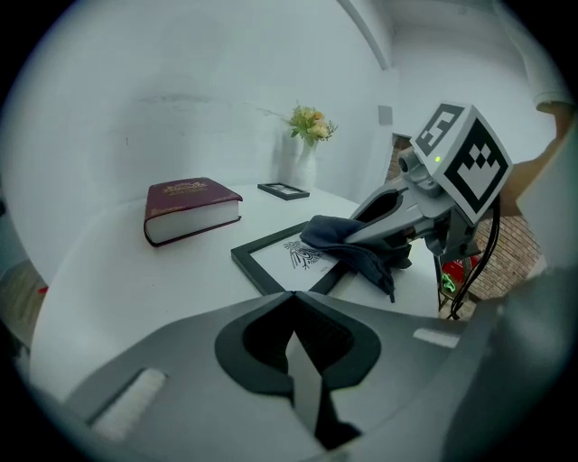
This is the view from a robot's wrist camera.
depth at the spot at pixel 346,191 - 1156 millimetres
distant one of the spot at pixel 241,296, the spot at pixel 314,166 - the spot at pixel 314,166
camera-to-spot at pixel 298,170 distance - 494 millimetres
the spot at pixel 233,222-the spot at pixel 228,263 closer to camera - the spot at pixel 228,263
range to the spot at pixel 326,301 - 85 millimetres
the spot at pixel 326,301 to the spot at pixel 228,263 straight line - 123 millimetres
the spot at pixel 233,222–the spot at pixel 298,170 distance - 359 millimetres
